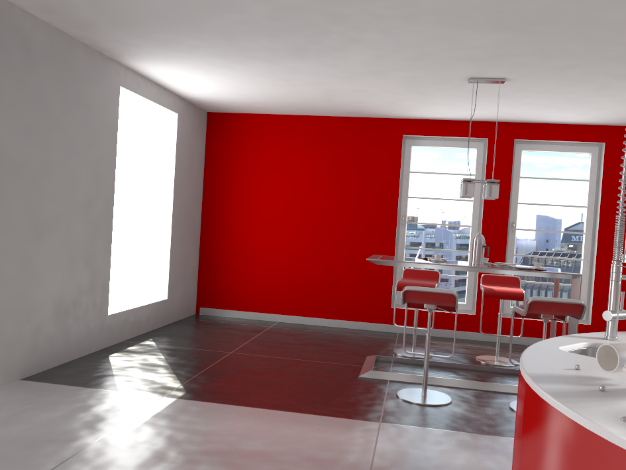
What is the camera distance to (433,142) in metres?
7.16

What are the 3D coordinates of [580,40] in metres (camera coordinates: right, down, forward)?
(1.80, -1.30, 3.94)

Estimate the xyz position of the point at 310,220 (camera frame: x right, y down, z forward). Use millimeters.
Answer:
(-32, -181, 7326)

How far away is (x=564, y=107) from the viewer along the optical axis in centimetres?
596

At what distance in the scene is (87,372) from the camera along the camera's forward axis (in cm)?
457

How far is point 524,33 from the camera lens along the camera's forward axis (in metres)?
3.87

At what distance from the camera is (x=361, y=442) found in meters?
3.43

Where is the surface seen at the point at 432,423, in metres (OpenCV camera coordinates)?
(0.79, 1.24, 3.85)

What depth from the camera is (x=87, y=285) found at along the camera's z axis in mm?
5064

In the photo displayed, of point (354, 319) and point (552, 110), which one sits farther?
point (354, 319)

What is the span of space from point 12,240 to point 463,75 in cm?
375

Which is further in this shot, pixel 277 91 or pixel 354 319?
pixel 354 319

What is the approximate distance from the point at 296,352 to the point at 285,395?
1.45 m

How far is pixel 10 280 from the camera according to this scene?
4.10 metres

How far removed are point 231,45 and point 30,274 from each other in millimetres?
2285

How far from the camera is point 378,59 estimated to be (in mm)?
4710

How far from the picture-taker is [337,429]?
363 cm

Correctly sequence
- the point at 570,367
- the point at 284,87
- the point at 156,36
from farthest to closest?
the point at 284,87 → the point at 156,36 → the point at 570,367

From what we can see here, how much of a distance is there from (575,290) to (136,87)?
4.34 m

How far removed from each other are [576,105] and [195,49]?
3.72 meters

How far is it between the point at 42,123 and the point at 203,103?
2829 millimetres

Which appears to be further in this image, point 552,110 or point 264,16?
point 552,110

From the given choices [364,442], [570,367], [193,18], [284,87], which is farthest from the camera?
[284,87]
